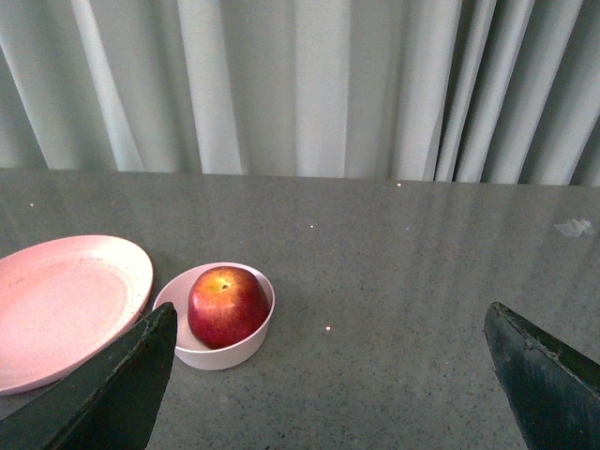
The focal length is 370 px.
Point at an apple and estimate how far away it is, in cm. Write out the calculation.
Position in the image: (228, 304)
Edge pixels: (189, 323), (261, 287)
Apparent size = √((261 - 189)² + (323 - 287)²) = 80 px
True size ≈ 7.6 cm
Distance from the camera = focal length · true size / apparent size = 370 · 7.6 / 80 = 35.1 cm
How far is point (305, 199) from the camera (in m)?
0.642
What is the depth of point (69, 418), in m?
0.061
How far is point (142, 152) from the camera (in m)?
0.715
